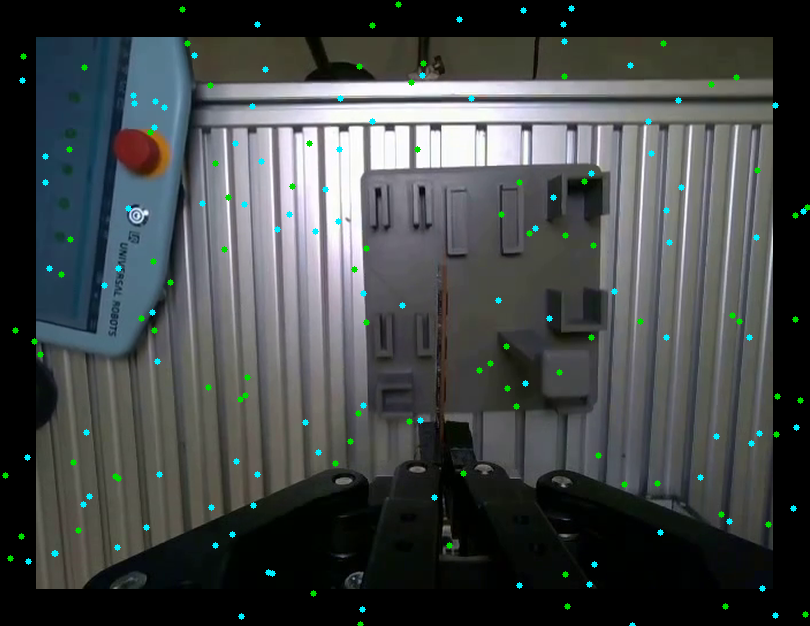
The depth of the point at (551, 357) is 26.8 centimeters.
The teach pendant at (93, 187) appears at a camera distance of 36.3 centimeters.
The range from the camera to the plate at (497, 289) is 39.8 centimeters.
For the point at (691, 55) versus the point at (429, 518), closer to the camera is the point at (429, 518).
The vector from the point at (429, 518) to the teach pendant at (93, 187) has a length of 40.2 centimeters.
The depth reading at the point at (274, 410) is 41.8 centimeters.
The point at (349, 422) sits 42.1 centimeters from the camera.
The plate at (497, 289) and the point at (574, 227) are 8.5 centimeters apart.
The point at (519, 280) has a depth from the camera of 39.8 centimeters.
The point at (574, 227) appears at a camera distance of 39.3 centimeters.
